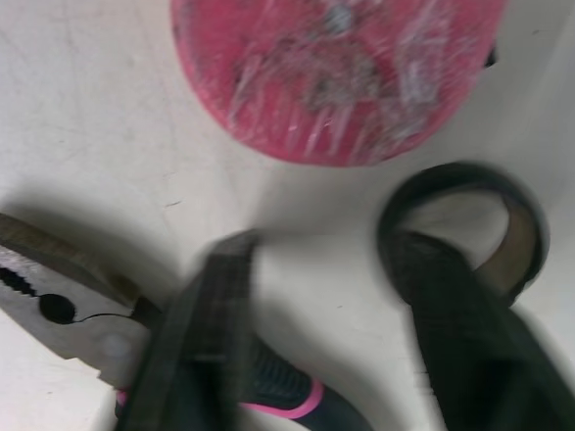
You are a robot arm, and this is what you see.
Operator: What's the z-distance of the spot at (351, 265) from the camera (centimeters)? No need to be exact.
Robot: Around 11 centimeters
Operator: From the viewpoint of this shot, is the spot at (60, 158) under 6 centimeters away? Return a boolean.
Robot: False
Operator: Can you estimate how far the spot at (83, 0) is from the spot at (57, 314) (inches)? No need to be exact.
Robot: Around 3 inches
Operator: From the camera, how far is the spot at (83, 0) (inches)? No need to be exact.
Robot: Around 3 inches
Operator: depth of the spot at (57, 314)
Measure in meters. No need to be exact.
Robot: Around 0.09 meters
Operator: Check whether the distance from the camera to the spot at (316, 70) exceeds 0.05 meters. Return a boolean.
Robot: True
